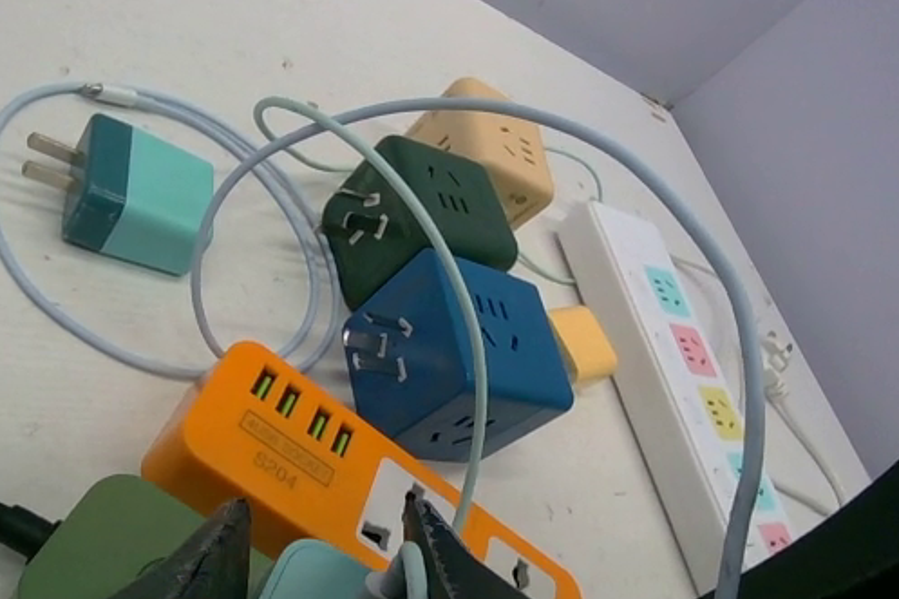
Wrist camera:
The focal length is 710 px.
- To widen the gap between the tan cube at (503, 133) and the loose teal charger by moving only the tan cube at (503, 133), should it be shoved left or right in the image?
= right
- If the image were displayed upside down on a monitor, which of the tan cube at (503, 133) or the blue cube adapter would a viewer see further down the screen?
= the tan cube
- From the camera's view, which side of the tan cube at (503, 133) should I push, right or left, to slide it toward the loose teal charger?
= right
- Hand placement for shoving the dark green cube at (453, 181) toward the gripper: left or right side of it, from the camera's view?
= right
